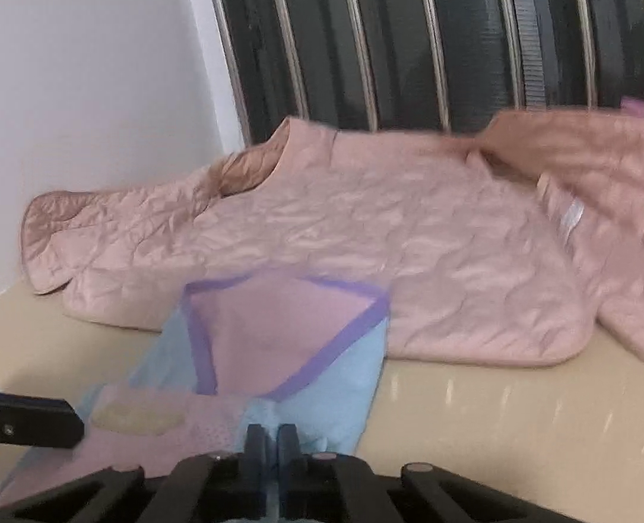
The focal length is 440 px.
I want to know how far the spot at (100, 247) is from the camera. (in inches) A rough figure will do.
around 22 in
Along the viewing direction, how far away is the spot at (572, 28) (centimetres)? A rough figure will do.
around 60 cm
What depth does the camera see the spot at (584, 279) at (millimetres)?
around 311 mm
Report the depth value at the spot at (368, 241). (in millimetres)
around 437 mm
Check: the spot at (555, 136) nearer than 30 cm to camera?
no
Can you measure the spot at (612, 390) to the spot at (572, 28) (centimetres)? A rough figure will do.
around 67 cm
